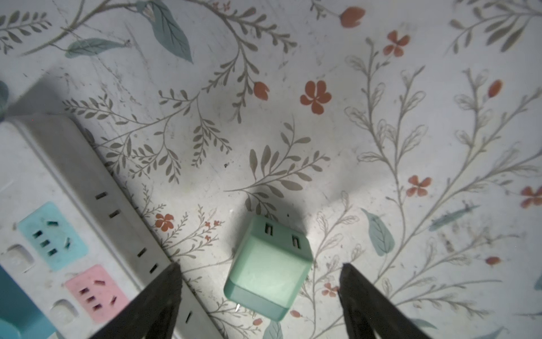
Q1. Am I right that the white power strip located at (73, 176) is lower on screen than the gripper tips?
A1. No.

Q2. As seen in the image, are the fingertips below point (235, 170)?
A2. Yes.

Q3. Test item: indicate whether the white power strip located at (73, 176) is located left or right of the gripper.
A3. Left.

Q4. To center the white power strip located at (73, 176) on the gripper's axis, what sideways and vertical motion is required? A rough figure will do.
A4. Move the gripper 10 centimeters to the left and 3 centimeters up.

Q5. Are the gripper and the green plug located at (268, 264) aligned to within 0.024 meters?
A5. Yes.

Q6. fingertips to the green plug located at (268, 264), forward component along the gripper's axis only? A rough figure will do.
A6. 1 centimeter.

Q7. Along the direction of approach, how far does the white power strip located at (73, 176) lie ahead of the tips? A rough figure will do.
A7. 3 centimeters.

